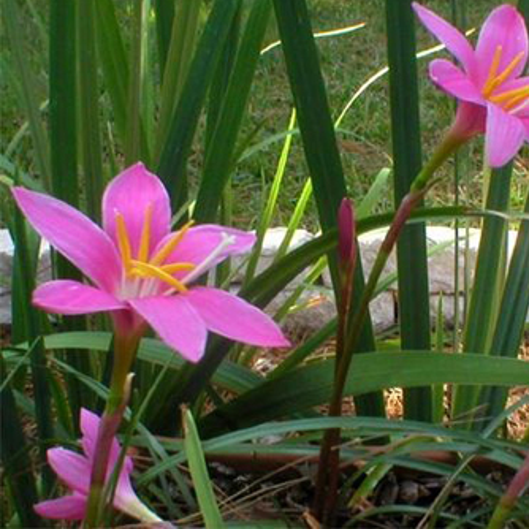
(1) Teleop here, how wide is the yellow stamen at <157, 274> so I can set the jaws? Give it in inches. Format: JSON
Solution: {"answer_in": 0.1}
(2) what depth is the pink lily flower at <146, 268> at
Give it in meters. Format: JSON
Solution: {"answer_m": 0.422}
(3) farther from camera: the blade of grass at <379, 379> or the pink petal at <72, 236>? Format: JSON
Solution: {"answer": "blade of grass"}
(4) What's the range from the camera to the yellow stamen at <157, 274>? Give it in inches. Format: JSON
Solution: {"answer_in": 16.6}
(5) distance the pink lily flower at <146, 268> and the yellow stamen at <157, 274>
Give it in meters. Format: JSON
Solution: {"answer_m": 0.004}
